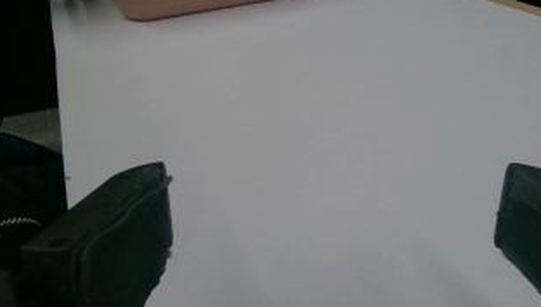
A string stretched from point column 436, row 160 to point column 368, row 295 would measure 0.104 m.
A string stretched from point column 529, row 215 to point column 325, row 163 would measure 0.147 m.
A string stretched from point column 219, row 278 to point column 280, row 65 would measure 0.214 m.
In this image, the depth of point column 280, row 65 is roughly 0.331 m.
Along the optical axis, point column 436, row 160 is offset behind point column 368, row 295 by 0.066 m.
